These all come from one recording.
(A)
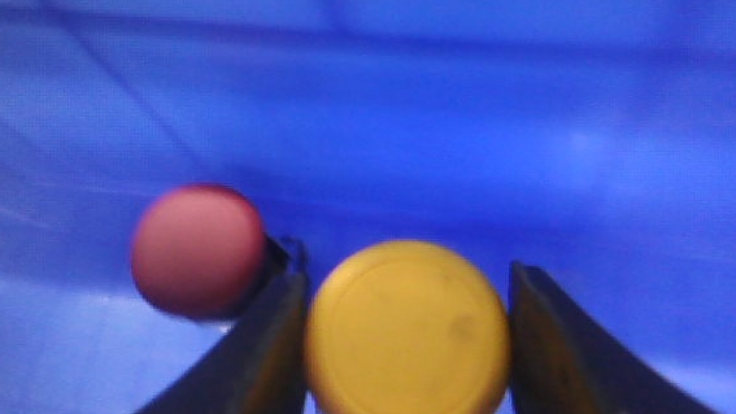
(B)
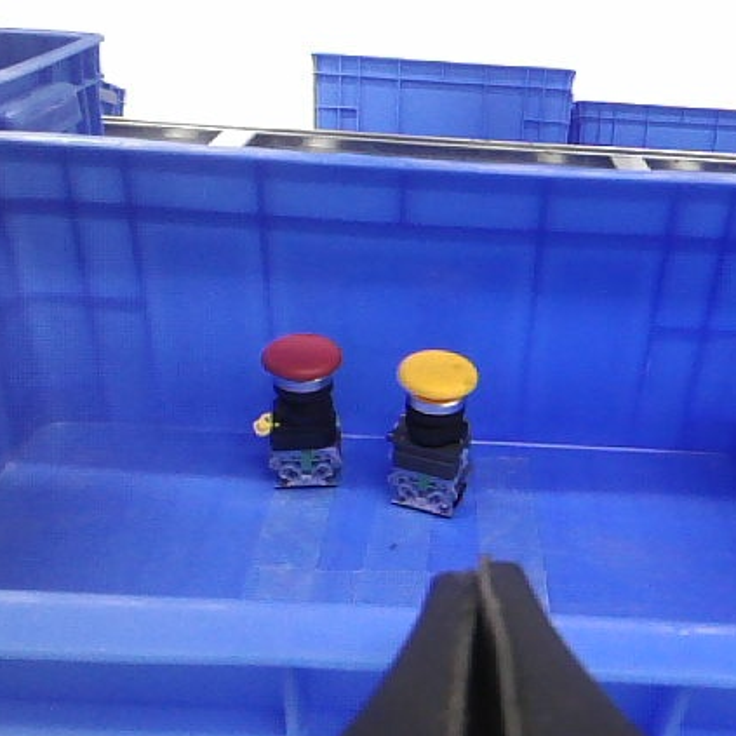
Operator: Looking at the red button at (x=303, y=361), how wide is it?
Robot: A grasp on the red button at (x=303, y=361) requires a jaw opening of about 3.8 cm.
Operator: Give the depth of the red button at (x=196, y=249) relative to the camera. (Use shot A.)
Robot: The red button at (x=196, y=249) is at a depth of 17.9 cm.
